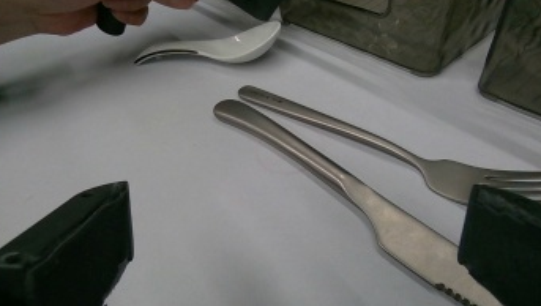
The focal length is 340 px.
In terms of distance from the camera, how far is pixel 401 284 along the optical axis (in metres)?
0.14

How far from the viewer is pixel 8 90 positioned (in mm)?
315

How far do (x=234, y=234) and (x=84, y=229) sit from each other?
0.342 feet

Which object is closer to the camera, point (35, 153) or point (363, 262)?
point (363, 262)

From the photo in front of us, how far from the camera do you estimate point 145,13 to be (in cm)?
28.7

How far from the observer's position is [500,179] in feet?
0.52

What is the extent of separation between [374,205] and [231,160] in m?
0.08

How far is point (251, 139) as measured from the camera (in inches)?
8.19

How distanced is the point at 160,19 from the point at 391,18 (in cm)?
24.2

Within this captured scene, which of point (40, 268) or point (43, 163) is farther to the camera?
point (43, 163)

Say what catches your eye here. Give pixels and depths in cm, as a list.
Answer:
- knife (320, 167): 18.1 cm

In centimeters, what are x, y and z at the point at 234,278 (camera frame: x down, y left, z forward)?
(5.6, 1.6, 15.0)

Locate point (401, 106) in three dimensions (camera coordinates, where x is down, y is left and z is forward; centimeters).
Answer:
(-2.7, -7.6, 20.3)

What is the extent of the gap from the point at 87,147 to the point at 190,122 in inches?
2.93

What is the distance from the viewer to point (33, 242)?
0.06 m

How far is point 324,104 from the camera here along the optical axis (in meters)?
0.22

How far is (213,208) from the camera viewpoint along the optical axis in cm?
17.8
